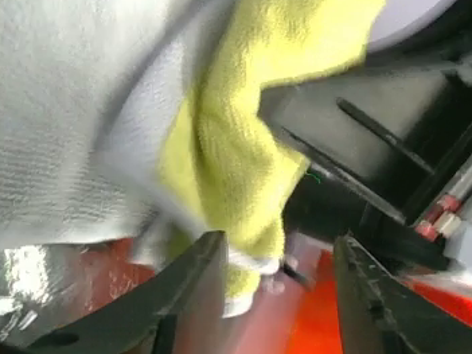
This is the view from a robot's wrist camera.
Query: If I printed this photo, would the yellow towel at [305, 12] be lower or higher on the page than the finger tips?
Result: higher
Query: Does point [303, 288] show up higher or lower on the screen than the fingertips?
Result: lower
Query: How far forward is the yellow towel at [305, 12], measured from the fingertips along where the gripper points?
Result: 6.1 cm
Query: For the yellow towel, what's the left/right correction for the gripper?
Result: 0.8 cm to the right
